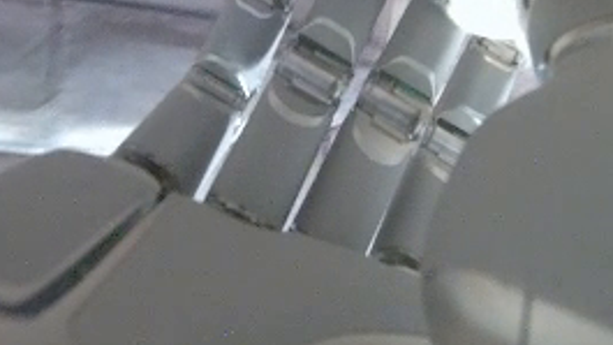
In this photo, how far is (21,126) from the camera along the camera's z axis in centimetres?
44.2

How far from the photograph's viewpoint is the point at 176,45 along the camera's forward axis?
1.469 ft

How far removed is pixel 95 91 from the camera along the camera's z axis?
0.445 meters

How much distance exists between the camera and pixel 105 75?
0.443m

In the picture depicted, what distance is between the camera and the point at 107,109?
0.450 meters

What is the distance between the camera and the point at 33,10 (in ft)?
1.383

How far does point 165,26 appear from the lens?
44.2 cm

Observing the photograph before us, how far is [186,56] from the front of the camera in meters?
0.451
